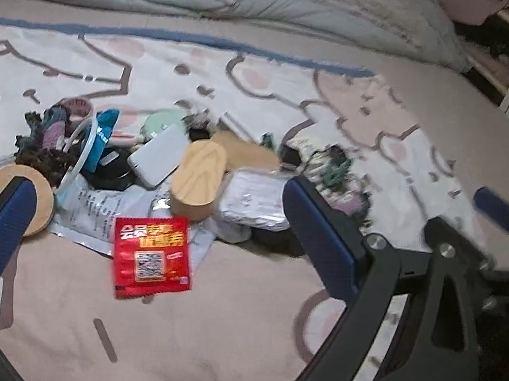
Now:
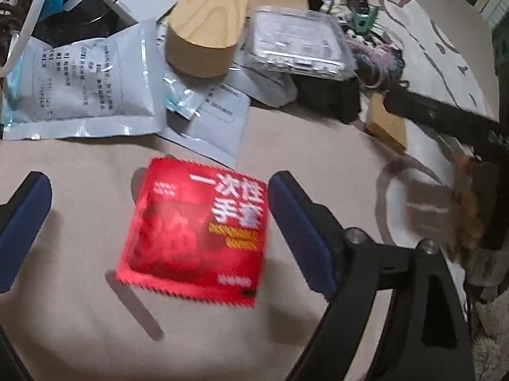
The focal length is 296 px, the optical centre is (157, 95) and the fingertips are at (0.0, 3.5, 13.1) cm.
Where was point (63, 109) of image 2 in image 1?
[81, 227]
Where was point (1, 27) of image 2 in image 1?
[58, 163]
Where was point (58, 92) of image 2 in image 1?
[82, 217]
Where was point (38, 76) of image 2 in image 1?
[74, 203]
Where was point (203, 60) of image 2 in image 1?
[189, 210]
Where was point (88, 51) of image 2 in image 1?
[108, 199]
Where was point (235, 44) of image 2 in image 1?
[212, 200]
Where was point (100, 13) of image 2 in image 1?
[126, 170]
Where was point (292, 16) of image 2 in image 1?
[264, 175]
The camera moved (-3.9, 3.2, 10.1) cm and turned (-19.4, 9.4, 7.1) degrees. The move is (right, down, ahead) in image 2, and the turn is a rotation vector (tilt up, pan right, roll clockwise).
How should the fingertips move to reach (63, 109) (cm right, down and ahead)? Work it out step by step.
Same point in image 1: (81, 227)
Lens distortion: too large to triangulate
Depth by eye: about 15.1 cm
Right of the camera: about -5.0 cm
Down from the camera: about 0.7 cm
From the fingertips = (right, down, depth) - fingertips = (-5.0, 0.7, 15.1) - (0.0, 3.5, 13.1) = (-5.0, -2.8, 2.0) cm
If I closed now, would that point be between the fingertips? no
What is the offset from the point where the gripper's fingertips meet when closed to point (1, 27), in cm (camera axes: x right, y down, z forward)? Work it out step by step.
Same point in image 1: (58, 163)
Lens distortion: too large to triangulate
Depth by eye: about 16.0 cm
Right of the camera: about -9.5 cm
Down from the camera: about -4.2 cm
From the fingertips = (right, down, depth) - fingertips = (-9.5, -4.2, 16.0) - (0.0, 3.5, 13.1) = (-9.5, -7.7, 2.9) cm
If I closed now, would that point be between the fingertips? no
